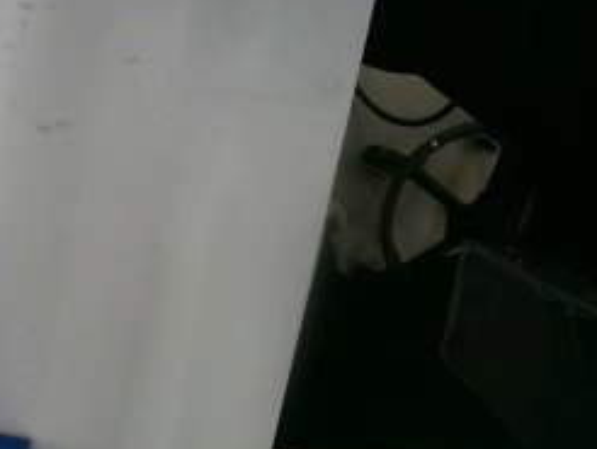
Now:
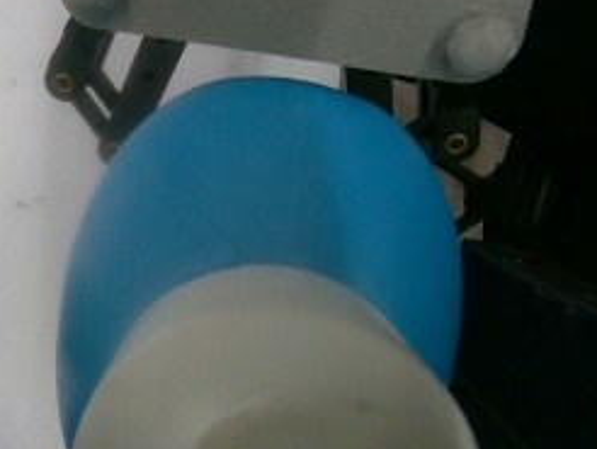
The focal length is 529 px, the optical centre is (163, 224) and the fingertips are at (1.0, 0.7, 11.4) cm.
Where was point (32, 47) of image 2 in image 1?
out of view
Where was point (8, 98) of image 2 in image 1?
[43, 21]
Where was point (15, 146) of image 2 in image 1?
[45, 70]
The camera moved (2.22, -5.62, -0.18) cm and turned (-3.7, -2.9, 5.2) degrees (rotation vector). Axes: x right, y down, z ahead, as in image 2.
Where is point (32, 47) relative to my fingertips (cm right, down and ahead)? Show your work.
Match in image 1: out of view, so can't triangulate
Depth ~ 28.4 cm
Right of the camera = (x - centre x) * depth / focal length = (32 - 163) * 28.4 / 529 = -7.0 cm
Down from the camera = (y - centre y) * depth / focal length = (47 - 224) * 28.4 / 529 = -9.5 cm
From the fingertips = (right, down, depth) - fingertips = (-7.0, -9.5, 28.4) - (1.0, 0.7, 11.4) = (-8.0, -10.2, 17.0) cm
Would closing now pinch that exact spot? no
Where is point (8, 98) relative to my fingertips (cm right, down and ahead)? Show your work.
Match in image 1: (43, 21)
Lens distortion: small
Without the rotation = (43, 21) rotated by (3.7, 2.9, -5.2) degrees = (48, -6)
Shift in y = -6 - 98 = -104 px
Pixels from centre = -6 - 224 = -230 px
Depth = (focal length * move down - pixels from centre * move ahead) / shift = (529 * (-5.62) - (-230) * (-0.18)) / (-104) = (-2972.98 - 41.4) / (-104) = -3014.38 / (-104) = 29.0 cm
Right of the camera = (x - centre x) * depth / focal length = (8 - 163) * 29.0 / 529 = -8.5 cm
Down from the camera = (y - centre y) * depth / focal length = (98 - 224) * 29.0 / 529 = -6.9 cm
From the fingertips = (right, down, depth) - fingertips = (-8.5, -6.9, 29.0) - (1.0, 0.7, 11.4) = (-9.5, -7.6, 17.6) cm
Would closing now pinch that exact spot? no
